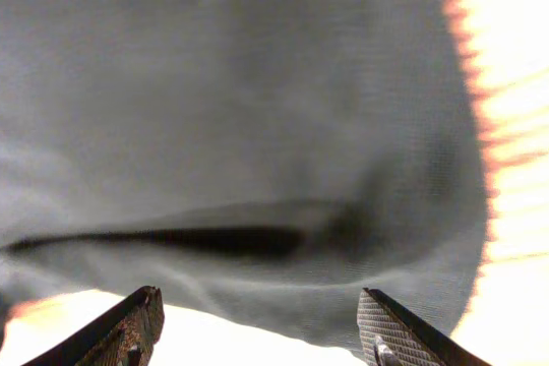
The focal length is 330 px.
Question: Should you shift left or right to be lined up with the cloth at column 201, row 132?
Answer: Left.

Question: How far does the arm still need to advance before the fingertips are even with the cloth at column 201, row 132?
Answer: Approx. 1.5 in.

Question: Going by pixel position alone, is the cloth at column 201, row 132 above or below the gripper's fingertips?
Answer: Above.

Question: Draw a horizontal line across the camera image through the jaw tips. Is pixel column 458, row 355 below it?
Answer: Yes.

